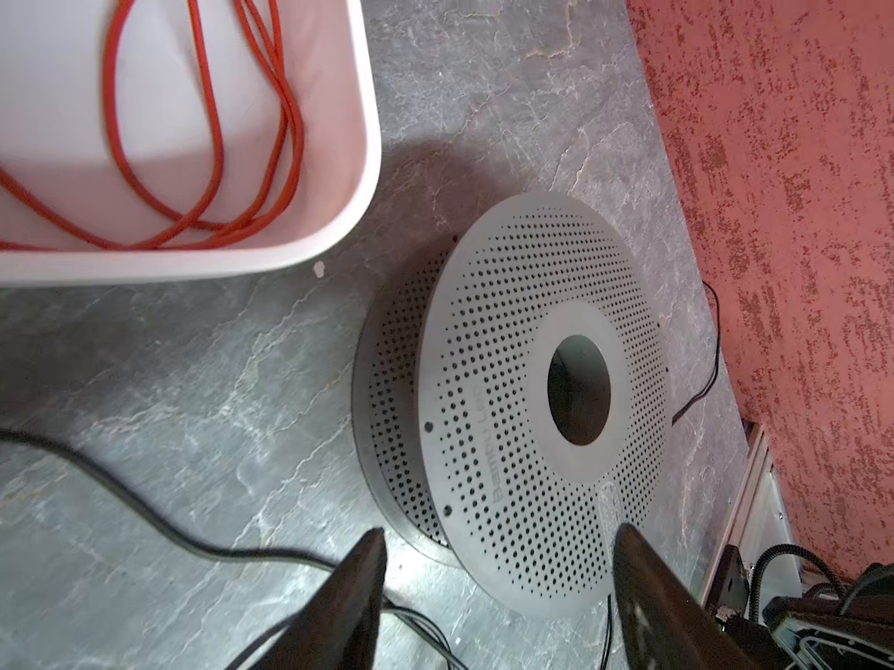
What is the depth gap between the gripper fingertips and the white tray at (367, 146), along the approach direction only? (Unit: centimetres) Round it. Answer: Approximately 9 centimetres.
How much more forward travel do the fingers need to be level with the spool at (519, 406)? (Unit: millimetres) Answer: Around 76 millimetres to go.
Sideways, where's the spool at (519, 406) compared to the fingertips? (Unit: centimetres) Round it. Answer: 1 centimetre right, approximately.
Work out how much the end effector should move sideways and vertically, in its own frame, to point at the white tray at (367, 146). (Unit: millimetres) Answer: Shift 44 millimetres left and 83 millimetres up.
